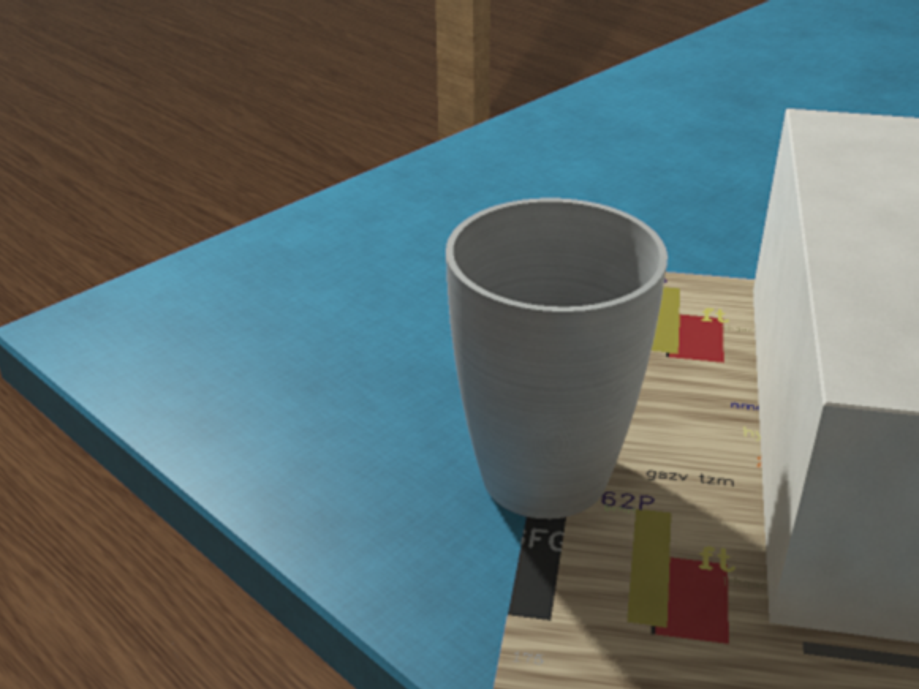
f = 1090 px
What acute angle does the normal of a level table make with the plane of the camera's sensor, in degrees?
35°
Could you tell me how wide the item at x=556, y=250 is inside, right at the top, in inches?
2.7 inches
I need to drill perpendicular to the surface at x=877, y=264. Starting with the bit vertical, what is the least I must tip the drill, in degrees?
0°
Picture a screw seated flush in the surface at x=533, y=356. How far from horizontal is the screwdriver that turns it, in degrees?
3°
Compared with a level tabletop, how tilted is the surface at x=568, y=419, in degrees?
83°
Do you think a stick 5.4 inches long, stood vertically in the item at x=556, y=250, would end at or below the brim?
No
